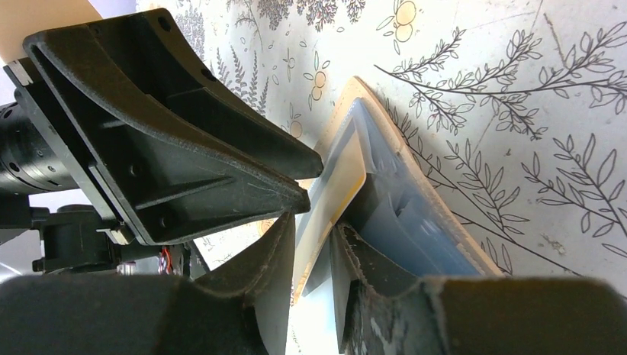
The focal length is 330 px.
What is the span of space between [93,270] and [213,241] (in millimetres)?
184

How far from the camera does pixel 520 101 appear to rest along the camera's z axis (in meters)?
0.107

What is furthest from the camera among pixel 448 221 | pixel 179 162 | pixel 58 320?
pixel 179 162

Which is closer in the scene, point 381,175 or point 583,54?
point 583,54

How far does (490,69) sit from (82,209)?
462 millimetres

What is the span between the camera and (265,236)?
111 mm

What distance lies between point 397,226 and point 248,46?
0.184 m

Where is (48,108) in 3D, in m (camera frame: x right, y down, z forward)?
(-0.110, -0.029, 0.135)

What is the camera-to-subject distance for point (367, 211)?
0.486 ft

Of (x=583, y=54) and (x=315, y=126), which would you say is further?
(x=315, y=126)

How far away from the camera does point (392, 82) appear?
0.147 metres

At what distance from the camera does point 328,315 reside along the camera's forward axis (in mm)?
196

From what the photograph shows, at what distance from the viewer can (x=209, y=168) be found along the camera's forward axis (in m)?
0.146

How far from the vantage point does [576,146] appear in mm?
96

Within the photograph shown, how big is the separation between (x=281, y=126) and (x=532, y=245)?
0.157 metres

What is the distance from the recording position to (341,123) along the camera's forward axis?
0.570ft

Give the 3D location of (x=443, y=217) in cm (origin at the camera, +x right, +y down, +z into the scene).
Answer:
(5.0, 1.6, 12.6)

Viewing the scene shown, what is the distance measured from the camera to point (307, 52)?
193 millimetres

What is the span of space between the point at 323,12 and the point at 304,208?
0.355 feet

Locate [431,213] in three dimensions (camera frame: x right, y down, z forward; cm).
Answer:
(4.6, 1.4, 12.8)

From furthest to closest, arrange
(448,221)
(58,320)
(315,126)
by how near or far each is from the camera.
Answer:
1. (315,126)
2. (448,221)
3. (58,320)

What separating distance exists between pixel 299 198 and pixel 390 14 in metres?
0.091

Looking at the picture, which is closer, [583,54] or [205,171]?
[583,54]
